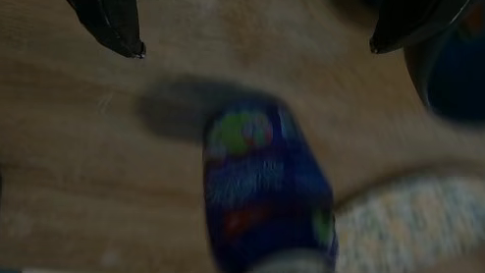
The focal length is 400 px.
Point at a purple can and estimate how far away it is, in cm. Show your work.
Position in the image: (268, 195)
Endpoints: (206, 210), (331, 197)
Apparent span = √((331 − 206)² + (210 − 197)²) = 126 px
True span ≈ 7.0 cm
Depth = focal length × true span ÷ apparent span = 400 × 7.0 ÷ 126 = 22.2 cm
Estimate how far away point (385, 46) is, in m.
0.100
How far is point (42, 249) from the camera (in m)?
0.388
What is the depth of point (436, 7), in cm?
7.7
